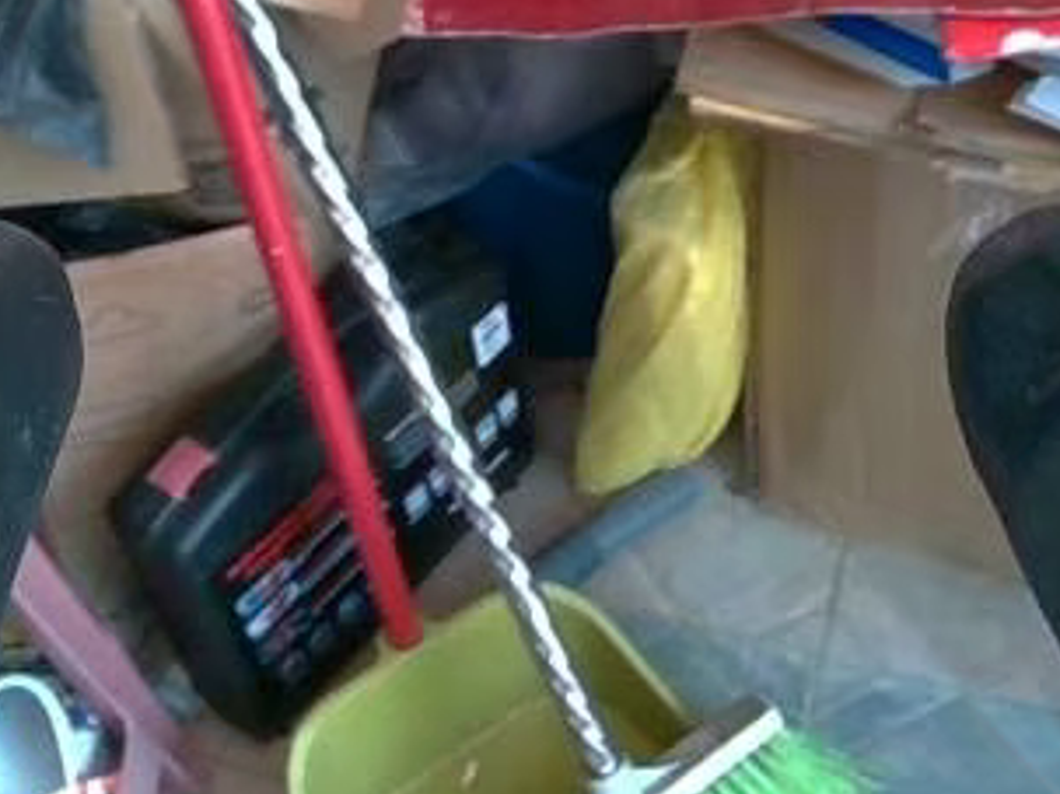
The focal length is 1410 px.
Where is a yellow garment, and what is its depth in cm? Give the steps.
Position in the image: (676, 320)
Edges: (610, 294), (745, 314)
Size in pixels = sqrt((745 - 610)^2 + (314 - 294)^2) = 136 px
Physical size ≈ 8.8 cm
Depth = focal length * physical size / size in pixels = 1410 * 8.8 / 136 = 91.2 cm
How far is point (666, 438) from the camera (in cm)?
97.9
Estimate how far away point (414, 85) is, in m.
0.94
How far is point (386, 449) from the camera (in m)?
0.93
